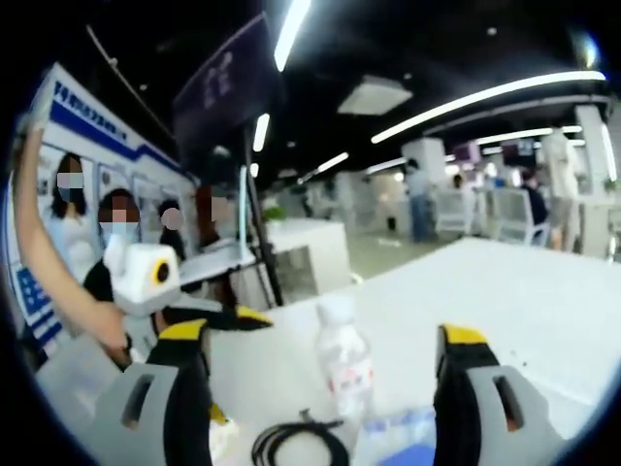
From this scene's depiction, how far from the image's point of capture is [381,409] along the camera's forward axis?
0.624ft

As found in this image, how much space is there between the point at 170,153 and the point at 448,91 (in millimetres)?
5453

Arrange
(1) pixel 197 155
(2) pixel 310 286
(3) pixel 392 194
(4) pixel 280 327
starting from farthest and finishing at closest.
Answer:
(3) pixel 392 194 > (2) pixel 310 286 > (1) pixel 197 155 > (4) pixel 280 327

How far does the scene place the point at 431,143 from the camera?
4.374 metres

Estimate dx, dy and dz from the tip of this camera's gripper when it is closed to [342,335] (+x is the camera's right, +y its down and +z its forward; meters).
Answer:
(0.008, 0.035, 0.045)

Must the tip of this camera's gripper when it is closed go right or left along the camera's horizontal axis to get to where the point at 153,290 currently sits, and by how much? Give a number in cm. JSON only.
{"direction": "left", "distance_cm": 16.9}

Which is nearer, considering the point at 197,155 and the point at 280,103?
the point at 280,103

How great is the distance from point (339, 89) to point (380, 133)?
2.215m

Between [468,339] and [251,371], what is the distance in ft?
1.174

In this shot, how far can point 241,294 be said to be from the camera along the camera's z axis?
67.62 inches

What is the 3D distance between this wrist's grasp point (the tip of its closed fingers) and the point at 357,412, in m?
0.175

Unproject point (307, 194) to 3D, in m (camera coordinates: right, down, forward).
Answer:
(-0.348, -1.071, 5.228)

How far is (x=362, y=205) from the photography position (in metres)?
5.228

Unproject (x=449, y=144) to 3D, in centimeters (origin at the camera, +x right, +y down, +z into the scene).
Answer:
(340.6, -243.4, 427.5)

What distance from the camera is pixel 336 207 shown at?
529.2cm

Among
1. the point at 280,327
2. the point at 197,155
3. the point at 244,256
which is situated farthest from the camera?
the point at 197,155

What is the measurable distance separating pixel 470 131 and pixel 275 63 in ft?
18.462

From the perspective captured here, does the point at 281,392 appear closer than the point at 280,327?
Yes

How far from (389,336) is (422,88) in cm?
379.0

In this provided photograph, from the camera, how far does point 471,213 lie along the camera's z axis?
211.1cm

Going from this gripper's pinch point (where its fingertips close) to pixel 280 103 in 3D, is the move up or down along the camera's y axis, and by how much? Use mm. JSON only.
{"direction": "up", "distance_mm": 398}

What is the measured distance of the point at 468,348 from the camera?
0.065 metres

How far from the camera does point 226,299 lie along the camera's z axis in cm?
174.9

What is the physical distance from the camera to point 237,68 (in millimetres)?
416

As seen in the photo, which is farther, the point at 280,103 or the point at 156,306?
the point at 280,103

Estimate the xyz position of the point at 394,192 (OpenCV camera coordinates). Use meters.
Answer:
(1.840, -1.089, 4.847)

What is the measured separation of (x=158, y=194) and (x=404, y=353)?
3.699 meters
